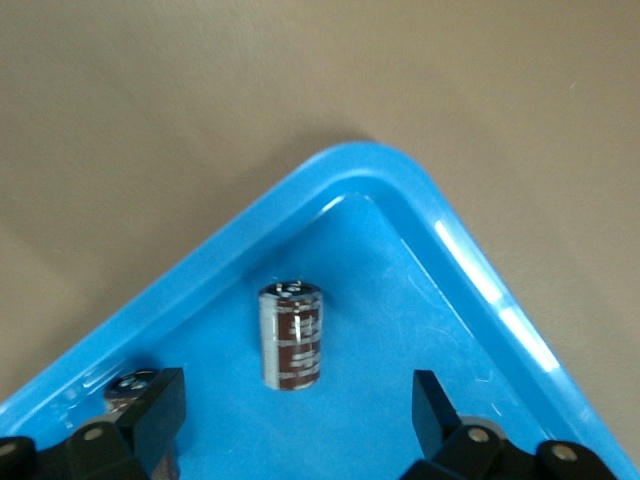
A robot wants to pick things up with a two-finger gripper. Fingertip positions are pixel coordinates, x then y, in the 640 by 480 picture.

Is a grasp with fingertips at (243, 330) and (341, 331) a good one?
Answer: Yes

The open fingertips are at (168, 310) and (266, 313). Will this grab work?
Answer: No

